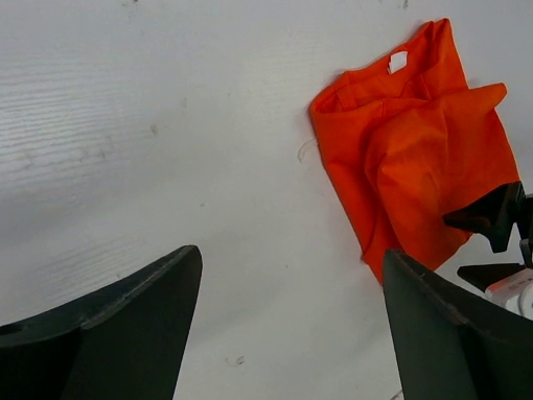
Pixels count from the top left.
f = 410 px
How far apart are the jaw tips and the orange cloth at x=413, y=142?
Approx. 26.8 cm.
